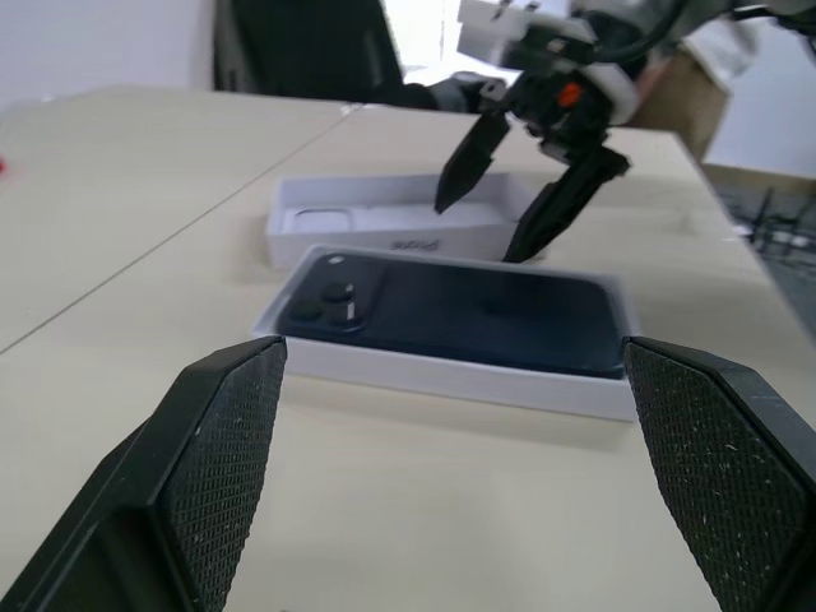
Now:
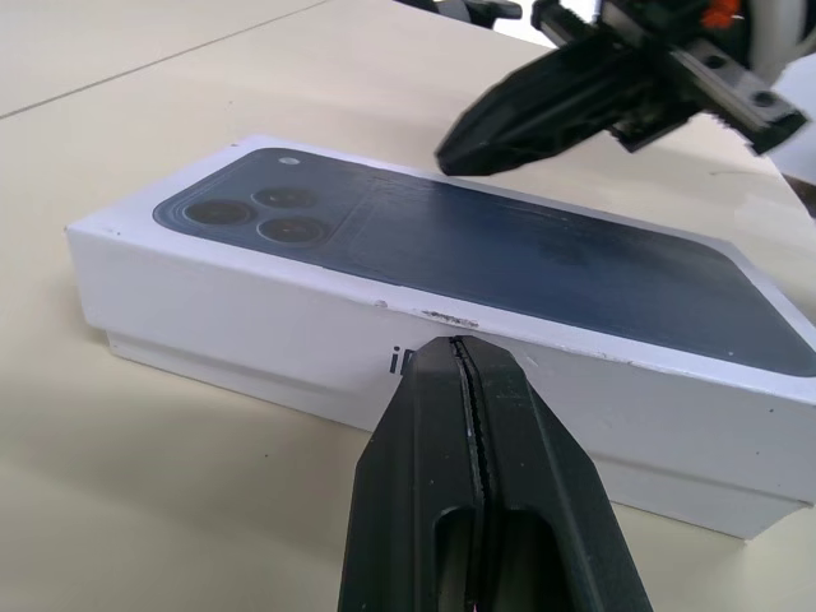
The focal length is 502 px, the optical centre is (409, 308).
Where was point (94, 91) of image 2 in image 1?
[216, 211]
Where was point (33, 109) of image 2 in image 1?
[186, 229]
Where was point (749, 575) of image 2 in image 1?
hidden
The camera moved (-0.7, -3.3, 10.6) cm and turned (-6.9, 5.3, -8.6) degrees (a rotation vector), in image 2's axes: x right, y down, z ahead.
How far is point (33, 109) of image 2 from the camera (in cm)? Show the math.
In image 1: (186, 229)
Lens distortion: too large to triangulate
Depth by eye ≈ 22.0 cm
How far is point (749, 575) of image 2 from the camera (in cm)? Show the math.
In image 1: hidden, so can't triangulate
Depth by eye ≈ 12.0 cm
